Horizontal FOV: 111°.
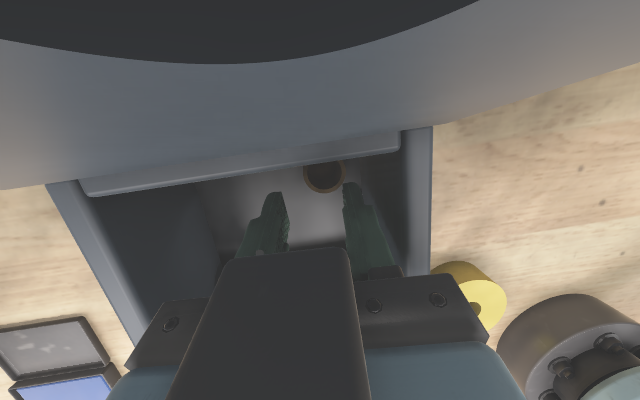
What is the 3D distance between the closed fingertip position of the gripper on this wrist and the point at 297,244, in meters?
0.073

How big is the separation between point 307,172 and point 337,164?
0.083 feet

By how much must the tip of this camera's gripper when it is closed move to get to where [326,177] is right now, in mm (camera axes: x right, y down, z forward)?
(9, -23, 39)

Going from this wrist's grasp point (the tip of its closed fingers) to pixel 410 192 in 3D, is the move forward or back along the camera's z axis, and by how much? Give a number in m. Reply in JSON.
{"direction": "back", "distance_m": 0.053}

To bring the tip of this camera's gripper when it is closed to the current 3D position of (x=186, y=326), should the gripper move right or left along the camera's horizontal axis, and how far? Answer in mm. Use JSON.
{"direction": "left", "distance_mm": 36}

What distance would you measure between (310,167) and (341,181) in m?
0.041

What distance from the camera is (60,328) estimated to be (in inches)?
9.86

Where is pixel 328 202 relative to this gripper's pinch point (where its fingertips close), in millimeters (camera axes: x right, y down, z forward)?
(11, -1, 47)

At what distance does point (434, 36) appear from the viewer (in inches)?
0.66

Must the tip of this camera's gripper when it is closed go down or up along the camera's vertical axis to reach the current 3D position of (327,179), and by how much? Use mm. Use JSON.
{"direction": "up", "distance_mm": 20}

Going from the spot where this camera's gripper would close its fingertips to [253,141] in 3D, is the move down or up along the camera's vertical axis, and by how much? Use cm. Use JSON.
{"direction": "up", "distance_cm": 1.7}

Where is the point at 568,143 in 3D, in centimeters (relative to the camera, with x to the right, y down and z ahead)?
(24.6, -5.6, 22.2)

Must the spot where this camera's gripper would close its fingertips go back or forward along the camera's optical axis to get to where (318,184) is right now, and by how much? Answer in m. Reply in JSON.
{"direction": "forward", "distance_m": 0.019}

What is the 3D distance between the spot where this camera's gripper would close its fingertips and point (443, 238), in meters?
0.171

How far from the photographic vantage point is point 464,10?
0.55 inches

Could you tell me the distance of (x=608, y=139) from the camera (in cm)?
22.4

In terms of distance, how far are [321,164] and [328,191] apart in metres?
0.037

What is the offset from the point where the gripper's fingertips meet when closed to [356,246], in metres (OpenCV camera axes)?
(0.020, 0.018, -0.060)

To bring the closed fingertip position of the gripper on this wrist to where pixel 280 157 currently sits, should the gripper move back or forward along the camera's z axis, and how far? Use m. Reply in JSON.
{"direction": "back", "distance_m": 0.062}

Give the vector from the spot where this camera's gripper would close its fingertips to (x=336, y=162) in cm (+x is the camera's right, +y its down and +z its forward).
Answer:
(1.7, -3.4, 2.7)
